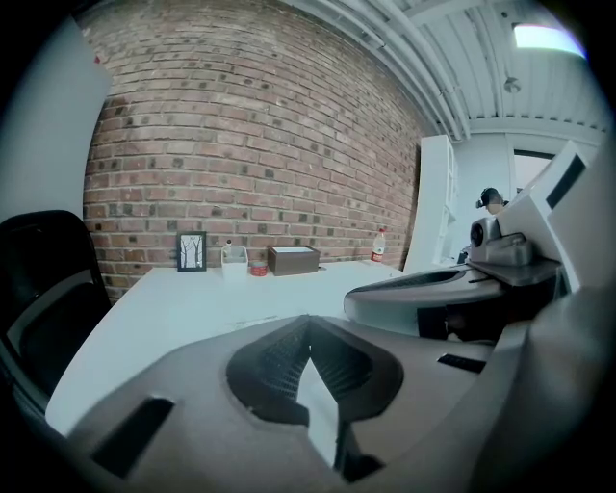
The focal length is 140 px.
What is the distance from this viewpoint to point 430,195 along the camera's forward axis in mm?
1003

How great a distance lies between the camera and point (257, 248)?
1.991 ft

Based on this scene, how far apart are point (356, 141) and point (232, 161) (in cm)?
68.6

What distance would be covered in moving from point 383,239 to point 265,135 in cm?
77.9

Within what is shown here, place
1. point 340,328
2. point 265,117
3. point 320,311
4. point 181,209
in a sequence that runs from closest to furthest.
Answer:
1. point 340,328
2. point 320,311
3. point 181,209
4. point 265,117

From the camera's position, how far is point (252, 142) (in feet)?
1.599

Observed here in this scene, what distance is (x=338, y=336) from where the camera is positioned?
0.076m

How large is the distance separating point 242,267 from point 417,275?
48.9 cm

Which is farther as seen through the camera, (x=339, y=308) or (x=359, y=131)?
(x=359, y=131)

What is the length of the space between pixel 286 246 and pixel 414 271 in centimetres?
118.5

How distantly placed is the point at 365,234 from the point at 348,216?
202mm

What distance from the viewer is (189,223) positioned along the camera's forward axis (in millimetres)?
451

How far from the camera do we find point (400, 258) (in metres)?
1.276

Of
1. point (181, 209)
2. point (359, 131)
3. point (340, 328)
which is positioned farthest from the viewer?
point (359, 131)

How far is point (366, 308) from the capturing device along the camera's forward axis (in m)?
0.089

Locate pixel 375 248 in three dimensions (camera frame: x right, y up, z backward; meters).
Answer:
(0.380, -0.023, -0.779)

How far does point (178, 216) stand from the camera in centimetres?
42.4

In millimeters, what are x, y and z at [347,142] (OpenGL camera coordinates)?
(218, 572, -694)

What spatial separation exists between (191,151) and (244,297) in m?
0.548

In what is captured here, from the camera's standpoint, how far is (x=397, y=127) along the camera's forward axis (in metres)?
0.885

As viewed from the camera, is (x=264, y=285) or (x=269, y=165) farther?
(x=269, y=165)

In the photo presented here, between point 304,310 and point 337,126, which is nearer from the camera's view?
point 304,310

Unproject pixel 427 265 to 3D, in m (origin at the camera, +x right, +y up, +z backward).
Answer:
(1.026, -0.177, -1.041)
